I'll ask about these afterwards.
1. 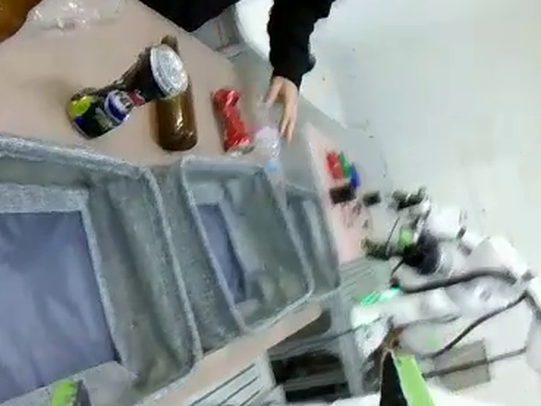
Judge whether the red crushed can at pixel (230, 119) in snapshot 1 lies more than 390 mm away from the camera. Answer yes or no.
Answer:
yes
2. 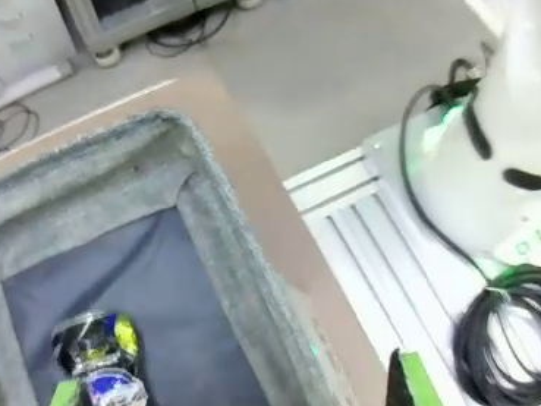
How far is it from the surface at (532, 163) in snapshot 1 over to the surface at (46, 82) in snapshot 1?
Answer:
roughly 3474 mm
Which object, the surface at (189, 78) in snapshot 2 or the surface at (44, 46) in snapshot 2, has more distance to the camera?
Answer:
the surface at (44, 46) in snapshot 2
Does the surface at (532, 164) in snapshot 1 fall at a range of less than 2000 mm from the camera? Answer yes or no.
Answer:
no
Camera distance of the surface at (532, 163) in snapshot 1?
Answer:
roughly 3342 mm
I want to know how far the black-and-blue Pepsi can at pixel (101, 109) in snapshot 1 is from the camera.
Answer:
roughly 553 mm
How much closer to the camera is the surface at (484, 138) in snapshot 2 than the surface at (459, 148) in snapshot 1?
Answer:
3086 mm
